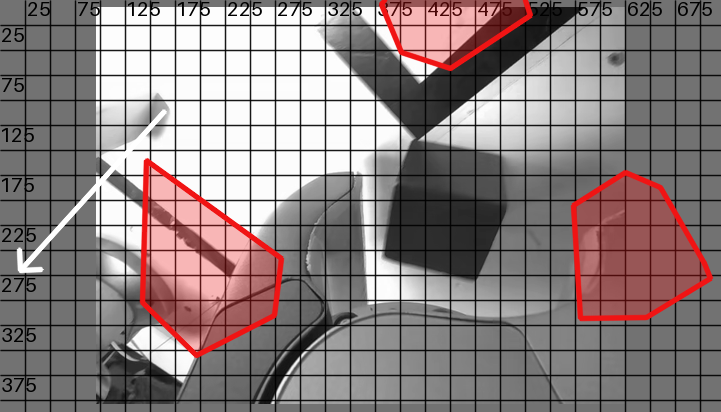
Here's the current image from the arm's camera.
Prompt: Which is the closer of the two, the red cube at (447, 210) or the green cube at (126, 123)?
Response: the red cube

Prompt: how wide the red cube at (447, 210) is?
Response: 3.9 cm

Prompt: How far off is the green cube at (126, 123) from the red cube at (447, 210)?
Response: 17.4 cm

